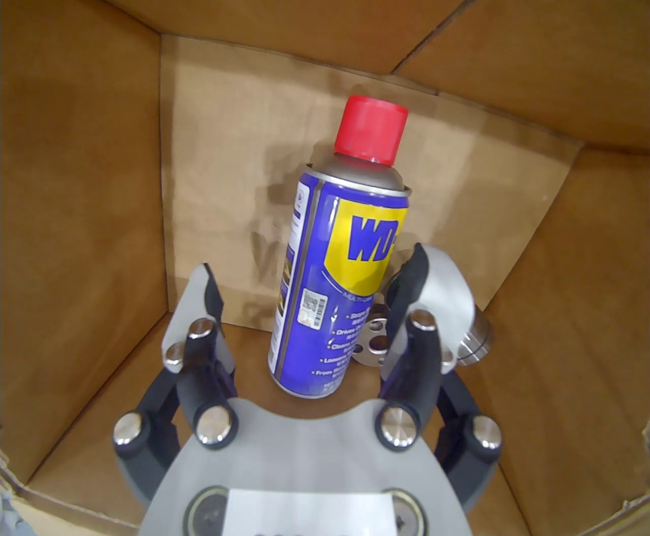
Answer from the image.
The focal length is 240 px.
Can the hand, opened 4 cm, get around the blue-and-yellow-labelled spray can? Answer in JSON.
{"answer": false}
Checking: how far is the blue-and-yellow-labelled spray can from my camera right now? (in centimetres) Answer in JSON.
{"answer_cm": 11.3}
